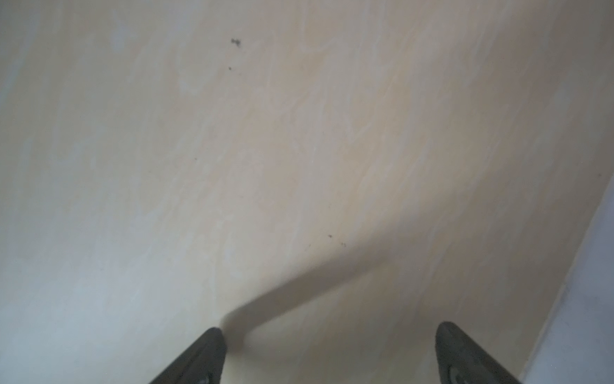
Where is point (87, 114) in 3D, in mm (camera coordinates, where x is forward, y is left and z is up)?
(89, 83, 27)

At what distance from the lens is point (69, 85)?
0.089 meters

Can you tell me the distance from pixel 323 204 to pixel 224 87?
0.190 feet

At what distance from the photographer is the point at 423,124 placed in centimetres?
10.1

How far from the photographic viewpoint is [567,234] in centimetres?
11.1

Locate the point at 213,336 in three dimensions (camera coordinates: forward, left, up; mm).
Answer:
(84, 34, -49)

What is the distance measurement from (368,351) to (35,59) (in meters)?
0.171

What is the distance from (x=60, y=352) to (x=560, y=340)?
0.722 ft

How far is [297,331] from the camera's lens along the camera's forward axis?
0.099 metres

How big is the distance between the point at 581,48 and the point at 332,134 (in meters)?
0.114

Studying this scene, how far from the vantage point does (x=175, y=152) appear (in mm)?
91

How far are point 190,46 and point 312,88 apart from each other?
4.9cm

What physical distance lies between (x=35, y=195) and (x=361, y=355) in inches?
5.71

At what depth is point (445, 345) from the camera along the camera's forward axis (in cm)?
8.4

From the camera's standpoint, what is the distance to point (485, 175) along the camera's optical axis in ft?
0.347

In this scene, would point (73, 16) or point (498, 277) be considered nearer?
point (73, 16)

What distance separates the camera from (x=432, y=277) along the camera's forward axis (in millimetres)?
105

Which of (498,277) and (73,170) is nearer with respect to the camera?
(73,170)

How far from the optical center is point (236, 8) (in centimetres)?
9.1

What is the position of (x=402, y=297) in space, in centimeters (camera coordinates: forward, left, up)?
(10.5, -4.3, -4.4)
